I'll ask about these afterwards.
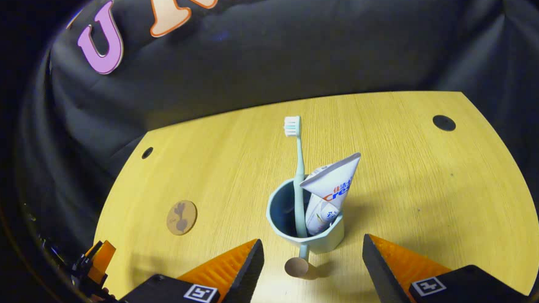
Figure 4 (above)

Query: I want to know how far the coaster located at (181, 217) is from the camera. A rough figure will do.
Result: The coaster located at (181, 217) lies at roughly 34 cm from the camera.
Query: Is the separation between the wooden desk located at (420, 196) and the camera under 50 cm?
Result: Yes
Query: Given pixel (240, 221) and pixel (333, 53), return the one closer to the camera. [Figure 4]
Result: Looking at pixel (240, 221) and pixel (333, 53), the camera sits closer to pixel (240, 221).
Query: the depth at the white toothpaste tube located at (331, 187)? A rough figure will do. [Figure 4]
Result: In camera coordinates, the white toothpaste tube located at (331, 187) has a depth of 13 cm.
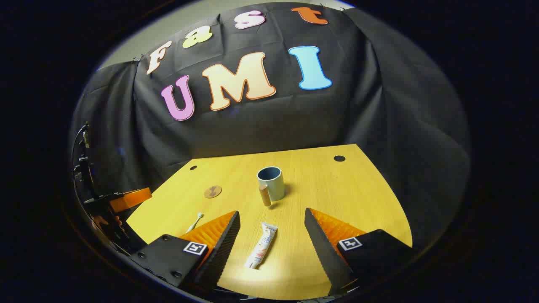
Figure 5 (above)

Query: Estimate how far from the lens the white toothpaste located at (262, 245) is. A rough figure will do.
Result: Measured from the camera, the white toothpaste located at (262, 245) is 25 cm away.
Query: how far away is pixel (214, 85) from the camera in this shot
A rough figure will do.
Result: The depth at pixel (214, 85) is 59 cm.
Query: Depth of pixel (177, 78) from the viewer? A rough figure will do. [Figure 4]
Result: The estimated depth of pixel (177, 78) from the camera is 46 cm.
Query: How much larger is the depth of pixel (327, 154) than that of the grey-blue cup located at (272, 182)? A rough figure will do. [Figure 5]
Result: Along the viewing axis, pixel (327, 154) lies beyond the grey-blue cup located at (272, 182) by 24 cm.
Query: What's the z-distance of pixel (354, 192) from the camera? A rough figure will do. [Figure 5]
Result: Pixel (354, 192) sits 37 cm from the camera.
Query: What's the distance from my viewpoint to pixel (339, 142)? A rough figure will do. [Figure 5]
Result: Relative to the camera, pixel (339, 142) sits at a depth of 70 cm.
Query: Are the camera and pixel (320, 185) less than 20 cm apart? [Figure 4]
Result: Yes
